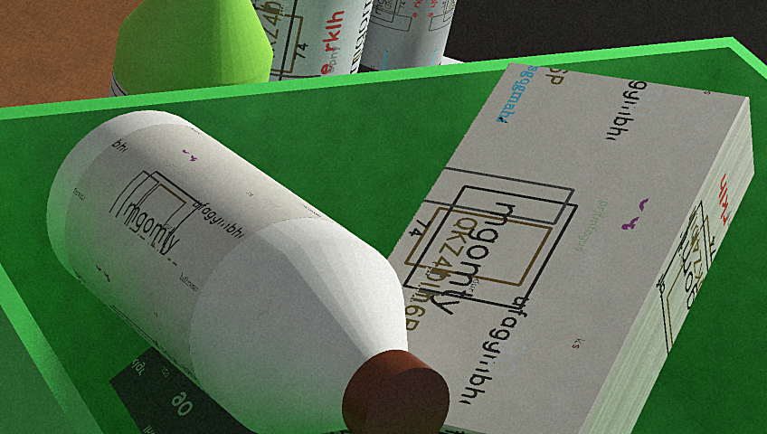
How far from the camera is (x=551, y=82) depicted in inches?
31.34

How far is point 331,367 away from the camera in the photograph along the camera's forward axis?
0.625 m

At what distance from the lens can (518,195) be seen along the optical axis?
75.1cm

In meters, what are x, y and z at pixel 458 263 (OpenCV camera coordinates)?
(0.026, 0.016, 0.729)

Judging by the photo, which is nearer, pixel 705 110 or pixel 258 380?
pixel 258 380

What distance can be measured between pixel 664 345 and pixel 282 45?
342mm

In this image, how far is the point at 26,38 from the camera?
238.3cm

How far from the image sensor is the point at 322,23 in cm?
100.6

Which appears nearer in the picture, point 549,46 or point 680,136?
point 680,136

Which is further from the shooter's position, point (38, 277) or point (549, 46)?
point (549, 46)

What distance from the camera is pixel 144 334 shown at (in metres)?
0.693

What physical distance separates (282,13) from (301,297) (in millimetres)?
386

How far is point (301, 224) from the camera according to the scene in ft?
2.150

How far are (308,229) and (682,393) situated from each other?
364 mm

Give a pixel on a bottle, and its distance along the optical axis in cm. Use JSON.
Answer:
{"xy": [240, 282], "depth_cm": 63.9}

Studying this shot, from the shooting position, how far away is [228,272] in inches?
25.39

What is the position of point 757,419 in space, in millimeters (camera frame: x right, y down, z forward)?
(166, 89, 925)

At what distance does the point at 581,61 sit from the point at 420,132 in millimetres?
77
